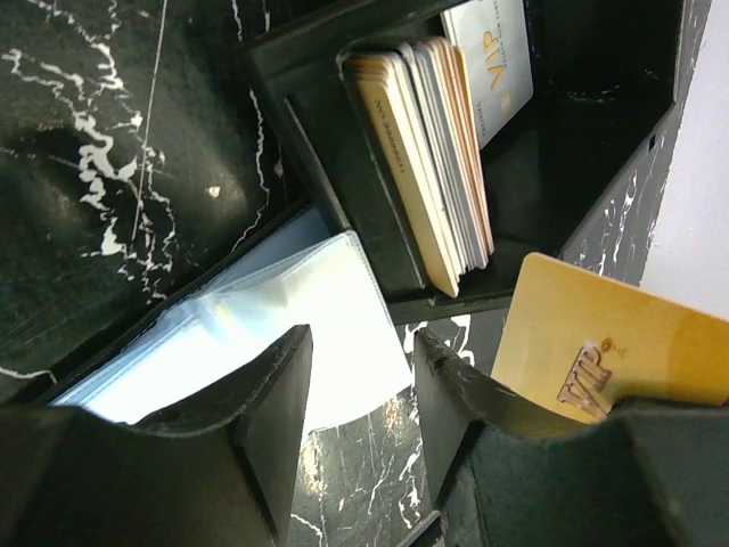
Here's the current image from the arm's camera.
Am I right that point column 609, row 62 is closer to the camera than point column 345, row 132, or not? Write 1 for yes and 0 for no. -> 0
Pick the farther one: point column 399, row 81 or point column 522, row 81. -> point column 522, row 81
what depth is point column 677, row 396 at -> 0.113 metres
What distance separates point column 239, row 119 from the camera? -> 0.151 metres
